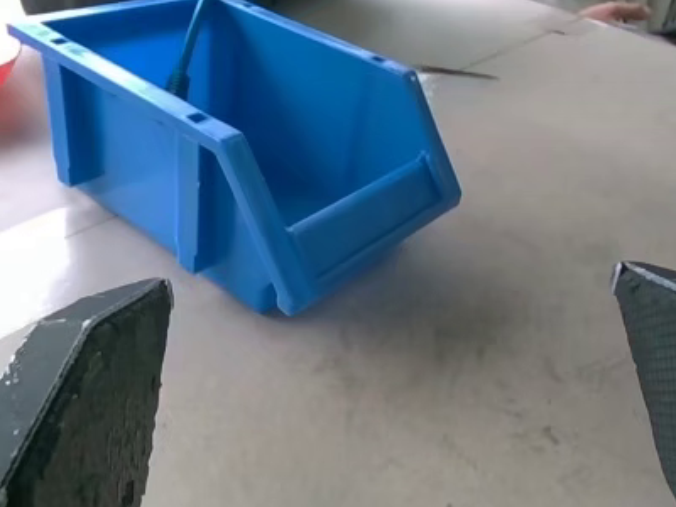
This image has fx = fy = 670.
**In this picture, how far from the camera is pixel (392, 360)? (in cm) Use a full sentence.**
From the viewpoint of this photo, pixel (392, 360) is 24.2 cm away.

**Pixel (477, 102) further away than pixel (272, 327)? Reply YES or NO.**
YES

**What's the range from the camera to pixel (105, 212)? (in cm) Use a full sentence.**
Measured from the camera, pixel (105, 212) is 31.1 cm away.

